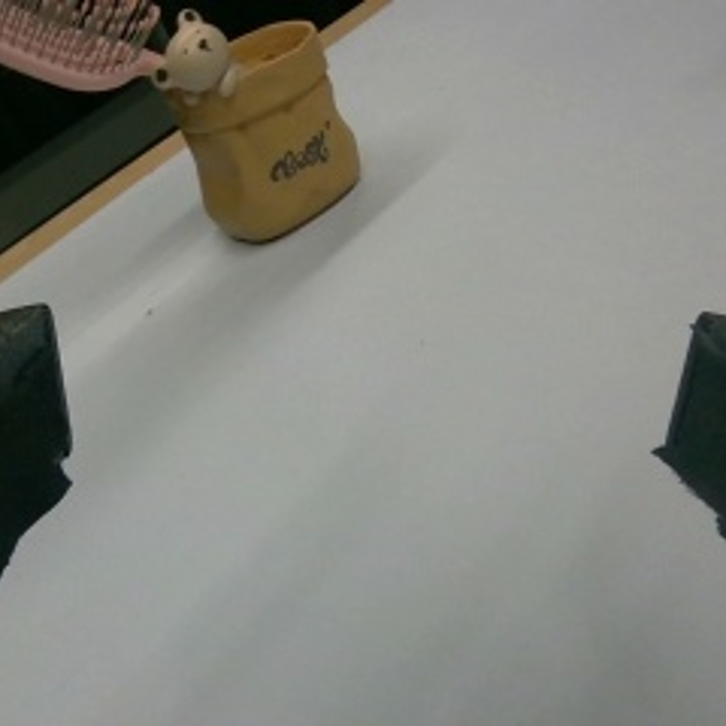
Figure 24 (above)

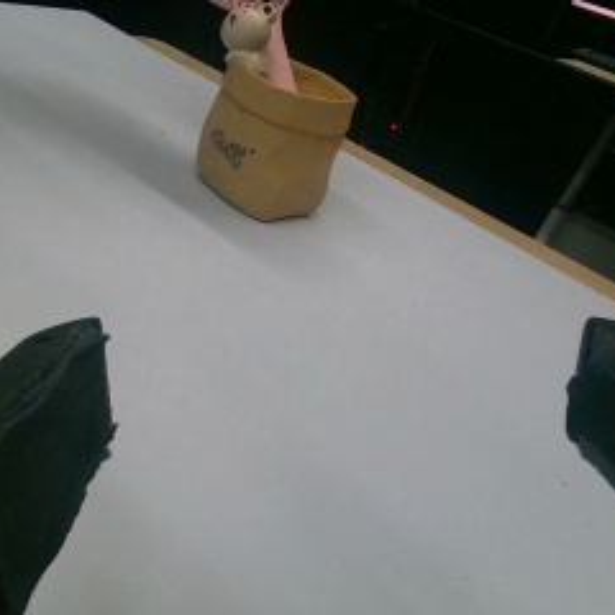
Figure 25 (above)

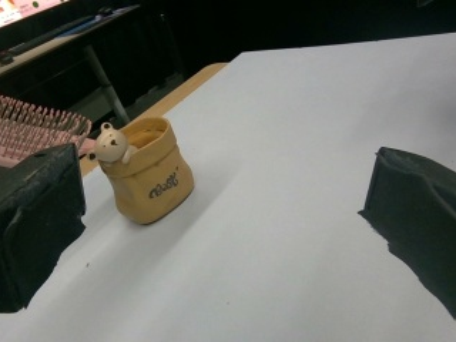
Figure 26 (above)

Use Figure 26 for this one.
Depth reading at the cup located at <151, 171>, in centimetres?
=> 28.1 centimeters
